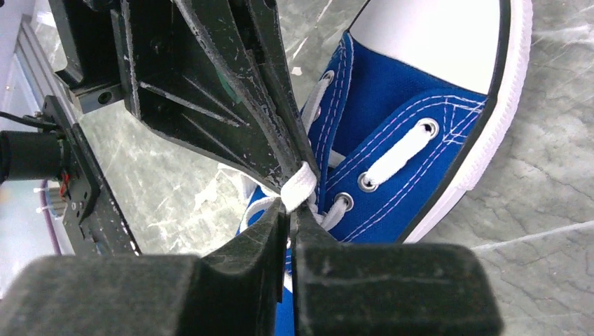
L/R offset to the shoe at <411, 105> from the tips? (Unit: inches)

Something like 2.0 inches to the right.

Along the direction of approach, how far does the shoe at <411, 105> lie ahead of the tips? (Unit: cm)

Close to 1.6 centimeters.

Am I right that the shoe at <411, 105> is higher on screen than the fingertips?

Yes.

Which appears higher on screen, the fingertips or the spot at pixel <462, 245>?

In the photo, the fingertips appear higher than the spot at pixel <462, 245>.

